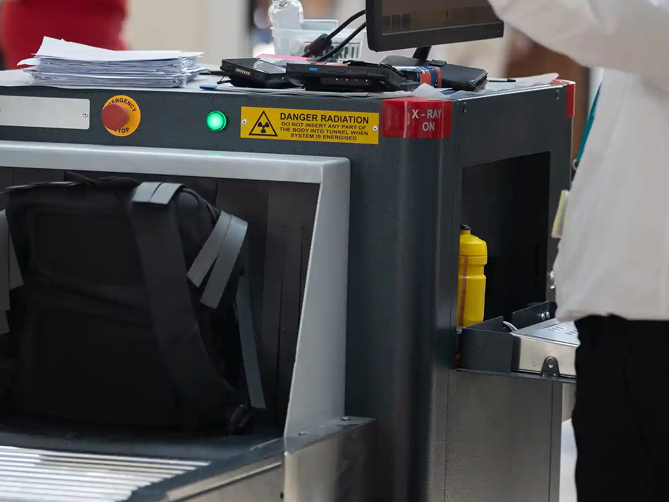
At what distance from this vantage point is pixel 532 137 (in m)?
4.87

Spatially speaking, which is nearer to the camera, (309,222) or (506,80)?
(309,222)

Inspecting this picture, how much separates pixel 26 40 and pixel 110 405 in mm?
3883

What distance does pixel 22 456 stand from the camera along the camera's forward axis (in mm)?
3828

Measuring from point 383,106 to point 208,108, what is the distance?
31cm

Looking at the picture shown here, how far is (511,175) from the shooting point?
5088mm

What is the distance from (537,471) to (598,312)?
1.51 m

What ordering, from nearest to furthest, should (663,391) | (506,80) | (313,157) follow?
(663,391), (313,157), (506,80)

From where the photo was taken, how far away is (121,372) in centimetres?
410

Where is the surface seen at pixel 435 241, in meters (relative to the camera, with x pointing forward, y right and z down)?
(4.22, 0.14, -0.01)

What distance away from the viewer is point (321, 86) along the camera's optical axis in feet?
14.4

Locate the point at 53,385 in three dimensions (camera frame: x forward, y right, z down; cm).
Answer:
(419, -38, 18)

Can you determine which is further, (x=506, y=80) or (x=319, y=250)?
(x=506, y=80)

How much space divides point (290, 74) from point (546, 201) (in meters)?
0.80

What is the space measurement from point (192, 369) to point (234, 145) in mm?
499

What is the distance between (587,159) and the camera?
3.70m

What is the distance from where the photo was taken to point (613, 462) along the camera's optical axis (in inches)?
147

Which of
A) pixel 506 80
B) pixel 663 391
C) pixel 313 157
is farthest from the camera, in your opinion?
pixel 506 80

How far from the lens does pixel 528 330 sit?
453 cm

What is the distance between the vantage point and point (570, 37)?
3.30 meters

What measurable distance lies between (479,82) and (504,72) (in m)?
8.87

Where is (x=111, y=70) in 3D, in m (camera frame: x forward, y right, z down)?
(4.50, -0.32, -0.26)

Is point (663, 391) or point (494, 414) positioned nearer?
point (663, 391)
